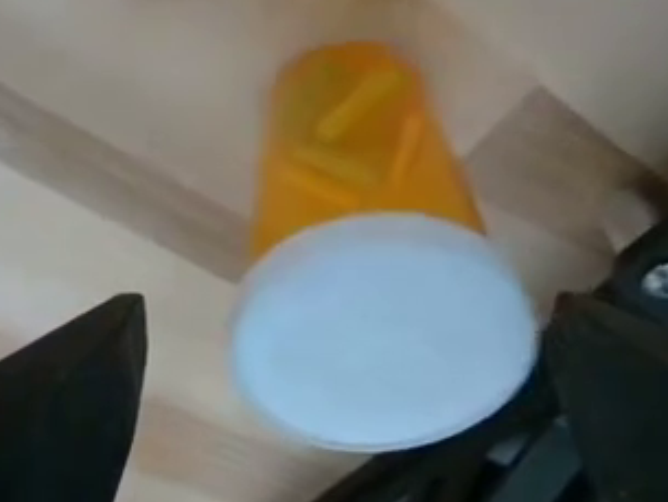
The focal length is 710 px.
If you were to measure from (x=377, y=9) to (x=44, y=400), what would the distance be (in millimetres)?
103

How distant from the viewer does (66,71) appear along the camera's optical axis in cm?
14.5

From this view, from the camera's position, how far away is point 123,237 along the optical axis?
176mm

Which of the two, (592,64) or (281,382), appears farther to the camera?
(592,64)

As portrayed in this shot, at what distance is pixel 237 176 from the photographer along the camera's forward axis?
16.6cm

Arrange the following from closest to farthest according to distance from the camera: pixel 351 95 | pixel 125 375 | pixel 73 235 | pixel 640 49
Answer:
pixel 125 375, pixel 351 95, pixel 640 49, pixel 73 235

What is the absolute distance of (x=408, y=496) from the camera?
227 millimetres

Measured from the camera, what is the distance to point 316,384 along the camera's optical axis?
112 mm

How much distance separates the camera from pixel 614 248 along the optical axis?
17.8 cm

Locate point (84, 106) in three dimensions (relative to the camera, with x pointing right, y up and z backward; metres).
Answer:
(-0.055, 0.032, -0.151)

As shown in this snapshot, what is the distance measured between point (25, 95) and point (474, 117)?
9.9 cm

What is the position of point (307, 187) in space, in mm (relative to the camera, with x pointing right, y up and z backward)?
(-4, 10, -108)

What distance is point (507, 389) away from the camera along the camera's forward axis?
11.4 centimetres

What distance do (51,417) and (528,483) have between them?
0.168 meters

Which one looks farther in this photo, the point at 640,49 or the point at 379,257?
the point at 640,49

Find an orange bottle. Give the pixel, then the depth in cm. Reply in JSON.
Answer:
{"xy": [369, 253], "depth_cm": 9.7}

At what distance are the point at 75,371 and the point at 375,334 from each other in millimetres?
45

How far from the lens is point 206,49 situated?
0.144m
